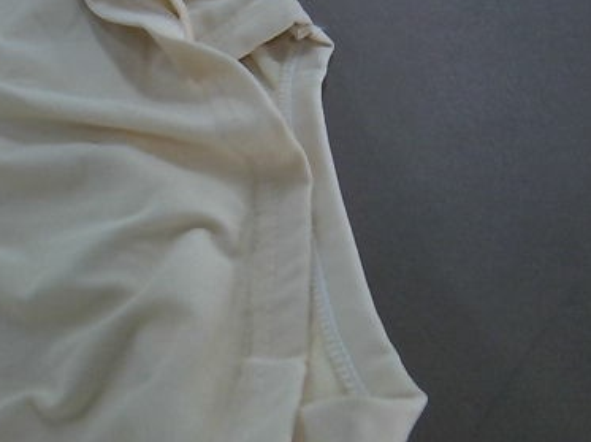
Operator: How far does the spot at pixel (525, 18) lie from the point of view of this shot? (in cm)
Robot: 27.7
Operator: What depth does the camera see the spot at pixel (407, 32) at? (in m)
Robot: 0.281
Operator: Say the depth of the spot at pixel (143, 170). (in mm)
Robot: 253
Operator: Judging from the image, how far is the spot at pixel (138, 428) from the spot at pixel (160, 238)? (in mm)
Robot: 62
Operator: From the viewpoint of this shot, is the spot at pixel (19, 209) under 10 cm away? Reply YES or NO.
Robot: NO
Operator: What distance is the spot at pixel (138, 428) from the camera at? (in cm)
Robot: 21.8
